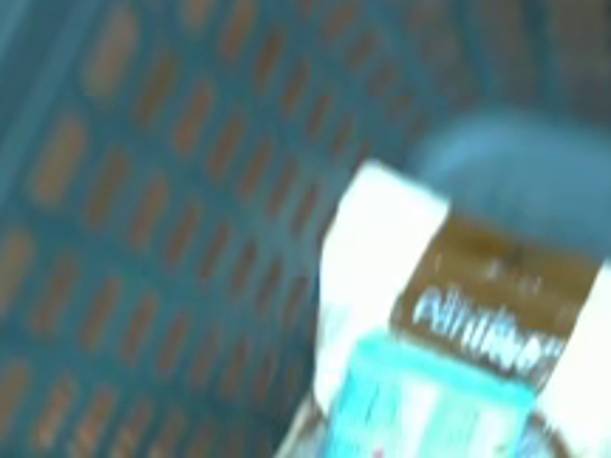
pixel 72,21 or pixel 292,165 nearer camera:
Pixel 72,21
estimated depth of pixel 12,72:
9.6 inches
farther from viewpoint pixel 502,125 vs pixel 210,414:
Pixel 502,125
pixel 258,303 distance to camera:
14.6 inches
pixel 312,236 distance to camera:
15.5 inches
